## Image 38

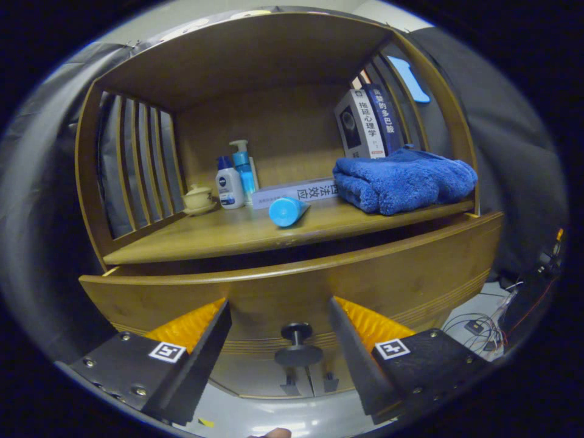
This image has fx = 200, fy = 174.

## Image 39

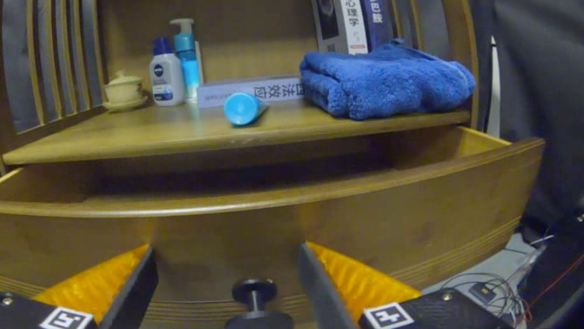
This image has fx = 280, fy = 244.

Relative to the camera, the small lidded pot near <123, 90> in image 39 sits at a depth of 41.1 cm.
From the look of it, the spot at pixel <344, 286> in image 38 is 13.8 cm from the camera.
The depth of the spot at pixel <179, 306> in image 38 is 13.5 cm.
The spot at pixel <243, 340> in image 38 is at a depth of 14.1 cm.
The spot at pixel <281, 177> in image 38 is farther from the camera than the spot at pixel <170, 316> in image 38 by 44.8 cm.
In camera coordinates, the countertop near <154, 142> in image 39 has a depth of 22.5 cm.
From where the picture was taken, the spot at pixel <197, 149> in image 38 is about 55.2 cm away.
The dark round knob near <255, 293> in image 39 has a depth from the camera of 14.3 cm.
